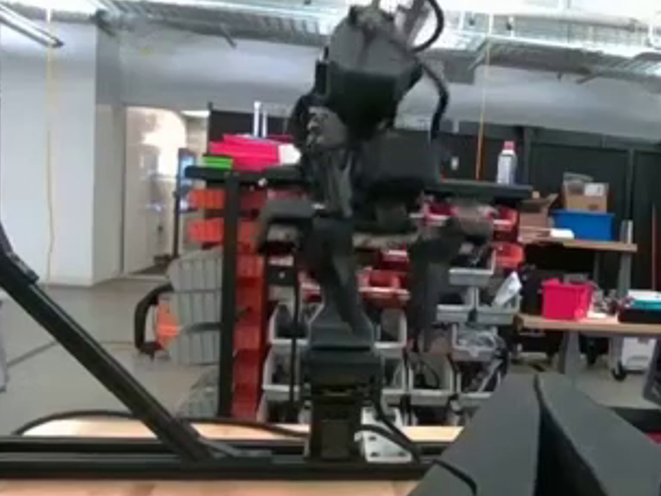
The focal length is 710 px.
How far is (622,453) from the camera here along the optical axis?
0.070 m

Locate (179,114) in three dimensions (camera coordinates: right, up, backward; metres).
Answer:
(-1.091, 0.995, -5.645)

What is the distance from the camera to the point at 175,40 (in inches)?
219.94

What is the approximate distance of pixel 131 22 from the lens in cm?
560.7

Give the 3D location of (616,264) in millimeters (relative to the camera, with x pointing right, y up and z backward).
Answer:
(2053, -113, -4791)

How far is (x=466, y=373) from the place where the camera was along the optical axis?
8.239 feet

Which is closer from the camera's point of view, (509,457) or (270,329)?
(509,457)

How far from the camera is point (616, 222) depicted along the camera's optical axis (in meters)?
4.828

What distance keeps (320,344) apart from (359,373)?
0.052 m

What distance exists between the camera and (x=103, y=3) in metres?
5.517

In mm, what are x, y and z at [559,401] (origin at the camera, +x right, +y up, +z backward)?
(30, -20, -87)

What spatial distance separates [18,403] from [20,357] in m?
0.731

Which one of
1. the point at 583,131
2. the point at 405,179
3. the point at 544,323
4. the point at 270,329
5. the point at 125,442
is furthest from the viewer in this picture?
the point at 583,131

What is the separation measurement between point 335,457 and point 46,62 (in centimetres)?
547.5

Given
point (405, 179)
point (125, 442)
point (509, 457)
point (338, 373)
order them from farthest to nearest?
point (125, 442) > point (338, 373) > point (405, 179) > point (509, 457)

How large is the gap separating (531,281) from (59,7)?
14.108ft

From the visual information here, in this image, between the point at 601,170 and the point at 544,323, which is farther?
the point at 601,170

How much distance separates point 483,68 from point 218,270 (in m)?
3.169

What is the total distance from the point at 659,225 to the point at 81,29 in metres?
4.462

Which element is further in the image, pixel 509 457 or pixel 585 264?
pixel 585 264

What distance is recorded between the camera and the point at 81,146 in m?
5.584

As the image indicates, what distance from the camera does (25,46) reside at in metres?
5.632

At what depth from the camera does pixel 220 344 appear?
277.8cm
